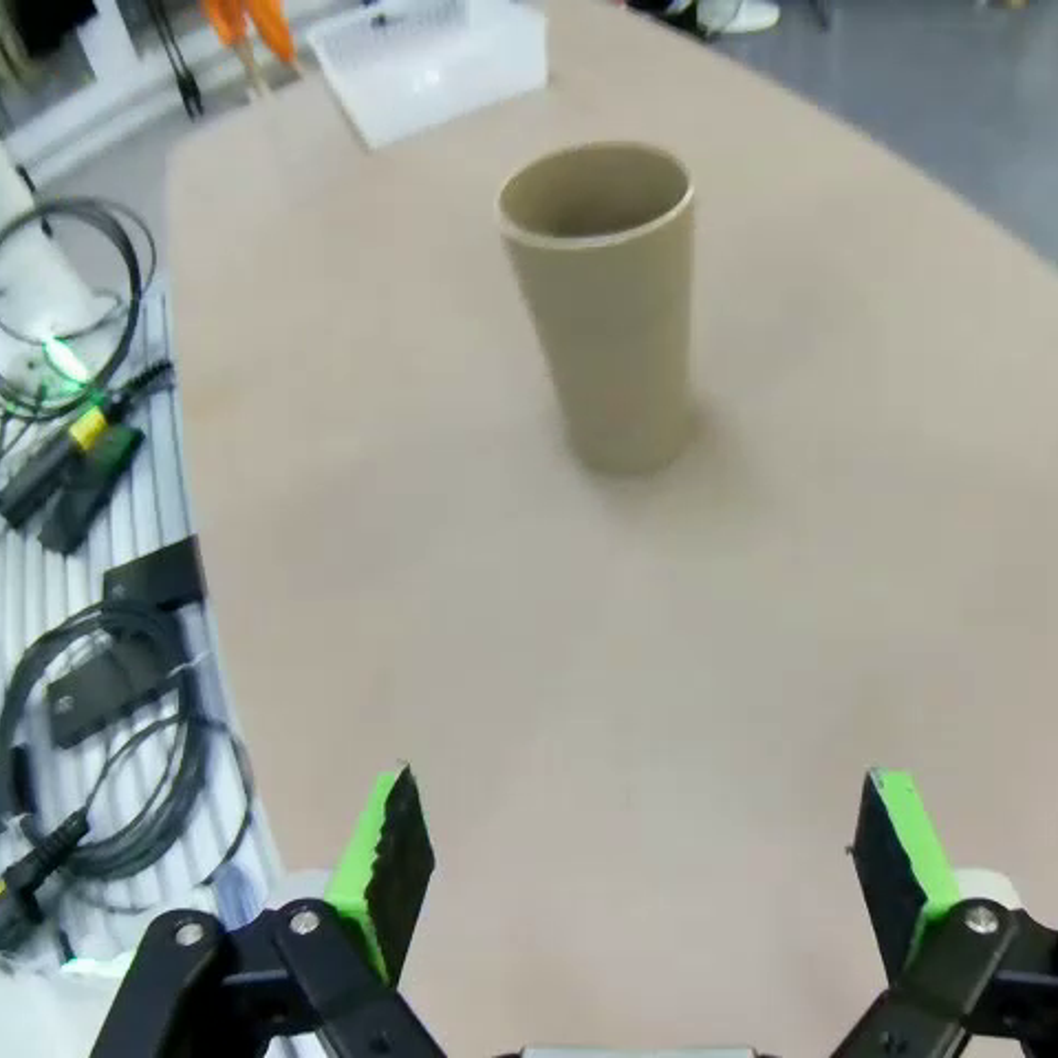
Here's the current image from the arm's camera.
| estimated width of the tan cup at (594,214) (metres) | 0.07 |
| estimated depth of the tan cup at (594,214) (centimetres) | 36 |
